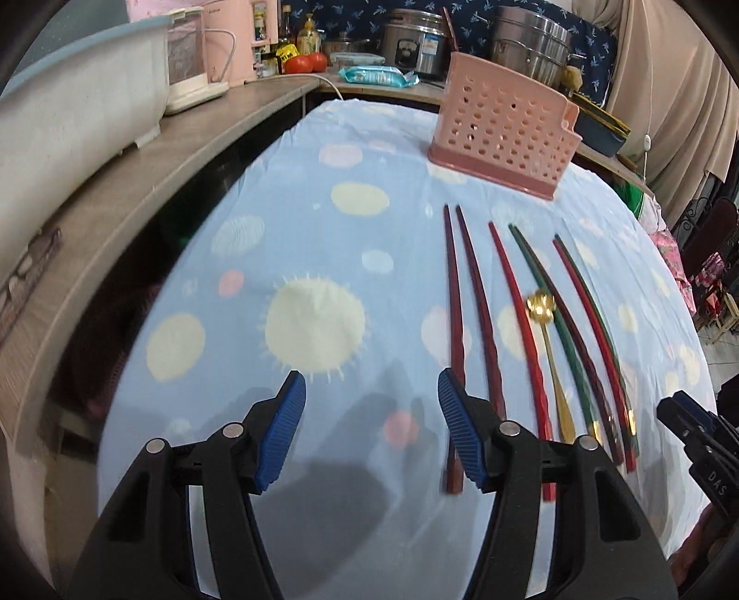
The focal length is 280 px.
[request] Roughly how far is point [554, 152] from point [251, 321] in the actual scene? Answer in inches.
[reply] 14.8 inches
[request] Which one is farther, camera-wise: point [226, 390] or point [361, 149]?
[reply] point [361, 149]
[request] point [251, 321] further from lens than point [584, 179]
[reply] nope
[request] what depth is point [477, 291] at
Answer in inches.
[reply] 7.8 inches
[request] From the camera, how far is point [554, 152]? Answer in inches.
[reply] 10.4 inches
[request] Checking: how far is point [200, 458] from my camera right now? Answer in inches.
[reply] 2.5 inches
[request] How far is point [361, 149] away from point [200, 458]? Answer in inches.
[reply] 13.1 inches
